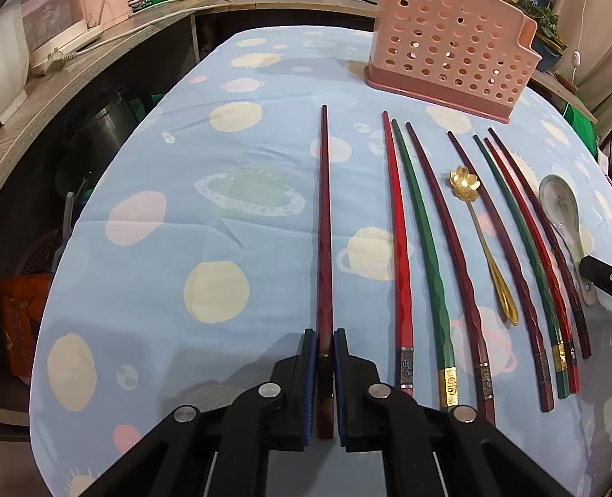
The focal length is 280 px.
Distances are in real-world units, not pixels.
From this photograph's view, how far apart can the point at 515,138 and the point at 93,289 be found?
40.7cm

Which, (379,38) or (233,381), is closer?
(233,381)

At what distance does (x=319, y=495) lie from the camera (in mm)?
86

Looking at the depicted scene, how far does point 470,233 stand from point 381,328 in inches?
3.62

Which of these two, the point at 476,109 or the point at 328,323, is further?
the point at 476,109

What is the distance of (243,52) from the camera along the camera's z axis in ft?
0.991

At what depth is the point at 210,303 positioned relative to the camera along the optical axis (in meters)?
0.131

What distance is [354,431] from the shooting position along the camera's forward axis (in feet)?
0.205

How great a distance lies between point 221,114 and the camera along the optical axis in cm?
21.3

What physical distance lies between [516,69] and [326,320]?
31.6 centimetres

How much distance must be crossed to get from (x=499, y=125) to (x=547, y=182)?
106mm

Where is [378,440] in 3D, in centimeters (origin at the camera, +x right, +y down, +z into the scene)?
(1.9, 5.3, 6.1)

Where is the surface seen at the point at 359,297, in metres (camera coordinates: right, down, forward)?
(0.027, 0.025, 0.135)

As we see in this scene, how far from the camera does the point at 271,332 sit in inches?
4.92

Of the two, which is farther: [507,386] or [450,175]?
[450,175]

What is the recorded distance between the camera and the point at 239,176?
0.174m

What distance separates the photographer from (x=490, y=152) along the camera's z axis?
207mm

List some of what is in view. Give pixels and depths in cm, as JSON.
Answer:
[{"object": "long dark red chopstick", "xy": [325, 225], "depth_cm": 15.5}, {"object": "bright red chopstick", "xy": [399, 252], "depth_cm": 14.7}, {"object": "green chopstick", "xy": [427, 261], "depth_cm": 14.6}, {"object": "flower-shaped bowl", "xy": [481, 230], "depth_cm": 16.0}]
